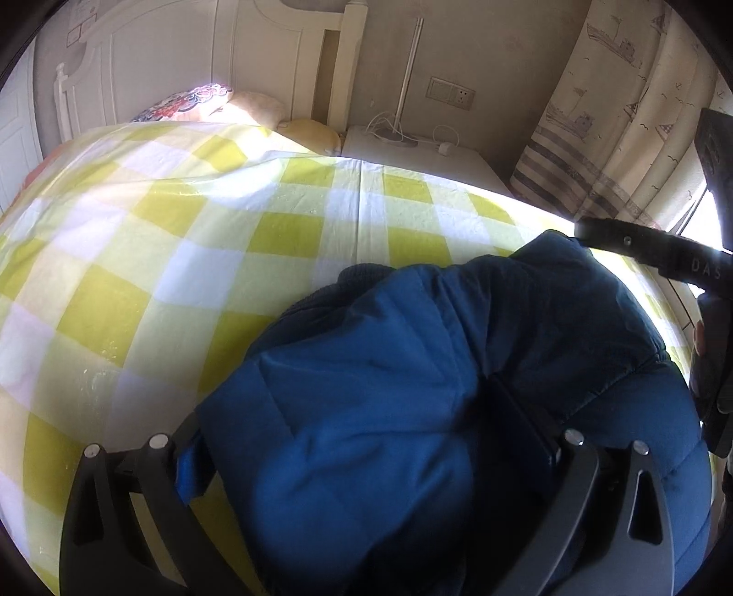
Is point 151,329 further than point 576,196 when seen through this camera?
No

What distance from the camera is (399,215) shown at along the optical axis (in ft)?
0.884

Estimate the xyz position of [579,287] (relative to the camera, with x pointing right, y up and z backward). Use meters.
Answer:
(0.119, 0.008, -0.125)

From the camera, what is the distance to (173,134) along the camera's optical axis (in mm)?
230

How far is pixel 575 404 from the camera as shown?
93 mm

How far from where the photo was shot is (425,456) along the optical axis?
8.4 centimetres

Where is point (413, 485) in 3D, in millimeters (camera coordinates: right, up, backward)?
(15, -59, -76)

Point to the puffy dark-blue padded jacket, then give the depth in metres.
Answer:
[412, 390], 0.092 metres

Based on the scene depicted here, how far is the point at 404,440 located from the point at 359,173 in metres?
0.305

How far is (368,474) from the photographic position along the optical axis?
0.243ft

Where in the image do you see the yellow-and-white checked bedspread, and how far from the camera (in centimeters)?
[183, 229], 19.3 centimeters

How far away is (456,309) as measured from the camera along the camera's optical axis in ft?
0.383

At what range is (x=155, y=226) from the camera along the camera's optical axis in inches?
6.87

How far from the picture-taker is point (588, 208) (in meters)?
0.571

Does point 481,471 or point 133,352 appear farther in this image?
point 133,352

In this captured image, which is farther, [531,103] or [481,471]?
[531,103]

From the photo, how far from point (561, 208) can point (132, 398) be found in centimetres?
104.0

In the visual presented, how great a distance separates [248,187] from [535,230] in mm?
352

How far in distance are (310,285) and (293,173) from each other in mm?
167
